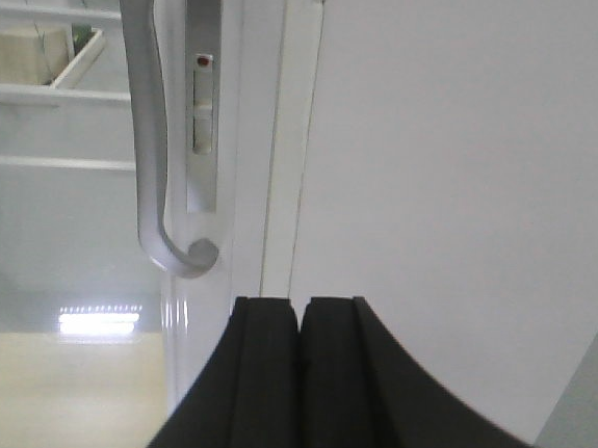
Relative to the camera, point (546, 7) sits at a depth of 42 centimeters.
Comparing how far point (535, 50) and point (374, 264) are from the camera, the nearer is point (535, 50).
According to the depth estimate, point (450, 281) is 59 centimeters from the camera.
